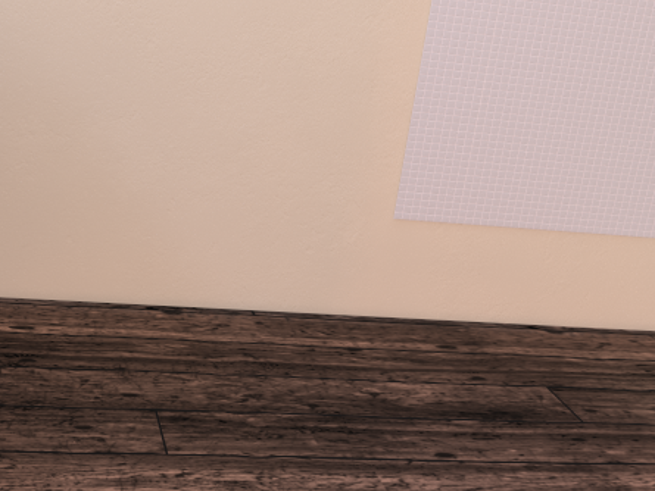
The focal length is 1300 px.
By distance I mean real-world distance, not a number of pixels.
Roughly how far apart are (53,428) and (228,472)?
1.13 ft

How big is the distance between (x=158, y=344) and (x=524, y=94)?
1083 mm

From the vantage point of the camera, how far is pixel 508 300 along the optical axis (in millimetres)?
3374

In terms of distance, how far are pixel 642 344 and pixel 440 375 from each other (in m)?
0.71

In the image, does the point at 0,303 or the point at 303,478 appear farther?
the point at 0,303

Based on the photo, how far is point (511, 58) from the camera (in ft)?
10.4

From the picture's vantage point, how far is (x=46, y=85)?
295cm

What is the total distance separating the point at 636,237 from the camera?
339cm

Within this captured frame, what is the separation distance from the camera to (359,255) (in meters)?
3.24

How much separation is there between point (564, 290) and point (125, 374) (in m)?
1.26

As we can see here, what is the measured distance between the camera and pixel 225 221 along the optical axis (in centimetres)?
314

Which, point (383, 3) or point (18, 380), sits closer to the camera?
point (18, 380)

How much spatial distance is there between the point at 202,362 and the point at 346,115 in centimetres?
71

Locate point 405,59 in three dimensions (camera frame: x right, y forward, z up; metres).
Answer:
(0.19, 3.11, 0.44)

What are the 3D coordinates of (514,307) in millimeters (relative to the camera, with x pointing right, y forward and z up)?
(487, 3385, -163)

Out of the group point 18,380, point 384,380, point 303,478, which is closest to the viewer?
point 303,478

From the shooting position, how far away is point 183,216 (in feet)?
10.2

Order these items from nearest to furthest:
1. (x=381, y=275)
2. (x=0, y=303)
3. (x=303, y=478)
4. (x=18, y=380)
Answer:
(x=303, y=478) < (x=18, y=380) < (x=0, y=303) < (x=381, y=275)

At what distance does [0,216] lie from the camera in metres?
3.02

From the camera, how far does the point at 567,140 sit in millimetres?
3261

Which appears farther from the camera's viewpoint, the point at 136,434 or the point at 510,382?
the point at 510,382

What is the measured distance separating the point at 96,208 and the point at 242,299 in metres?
0.42

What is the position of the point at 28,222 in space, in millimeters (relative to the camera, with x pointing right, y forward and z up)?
(-690, 3039, 51)
